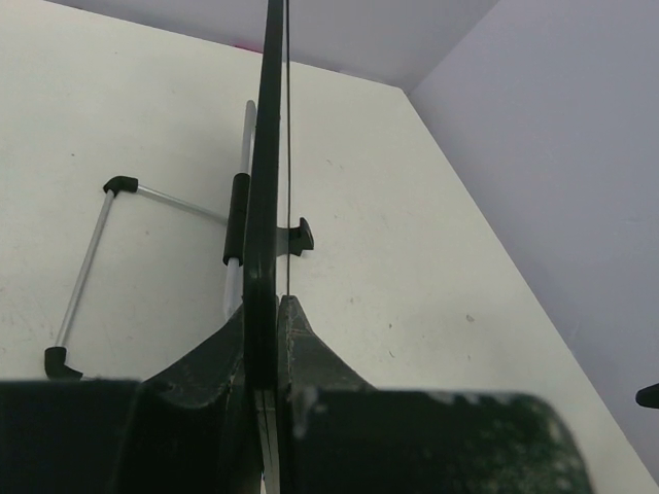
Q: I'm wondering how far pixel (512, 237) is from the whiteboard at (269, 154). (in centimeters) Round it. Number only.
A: 65
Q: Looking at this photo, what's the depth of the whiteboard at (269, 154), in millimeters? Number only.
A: 102
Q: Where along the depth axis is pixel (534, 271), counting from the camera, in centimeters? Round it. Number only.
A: 67
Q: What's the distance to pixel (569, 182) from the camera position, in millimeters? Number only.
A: 630
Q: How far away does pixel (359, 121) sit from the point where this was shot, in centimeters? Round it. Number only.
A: 60
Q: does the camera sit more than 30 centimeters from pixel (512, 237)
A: yes
